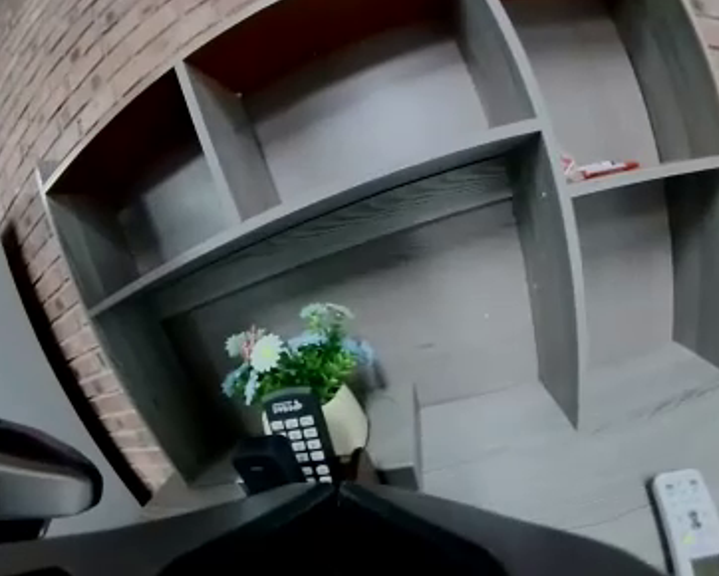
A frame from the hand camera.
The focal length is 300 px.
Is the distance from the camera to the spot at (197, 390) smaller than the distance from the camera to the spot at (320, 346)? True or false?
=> false
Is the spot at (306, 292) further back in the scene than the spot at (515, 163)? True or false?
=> true
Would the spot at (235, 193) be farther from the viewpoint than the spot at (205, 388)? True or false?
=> false
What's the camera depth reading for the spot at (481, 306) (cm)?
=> 41.8 centimetres
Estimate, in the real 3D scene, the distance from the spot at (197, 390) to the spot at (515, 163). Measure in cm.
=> 63.9 centimetres
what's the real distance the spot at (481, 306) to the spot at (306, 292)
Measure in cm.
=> 25.6 centimetres
